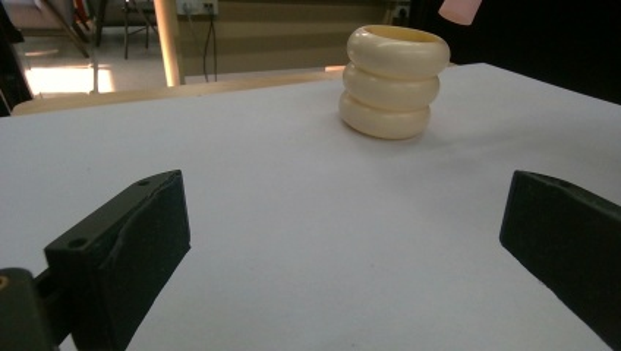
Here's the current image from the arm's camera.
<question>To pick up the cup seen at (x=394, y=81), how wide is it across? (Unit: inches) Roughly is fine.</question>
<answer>My estimate is 4 in.</answer>
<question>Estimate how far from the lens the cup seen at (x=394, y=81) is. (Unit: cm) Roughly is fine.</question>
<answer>The depth is 30 cm.</answer>
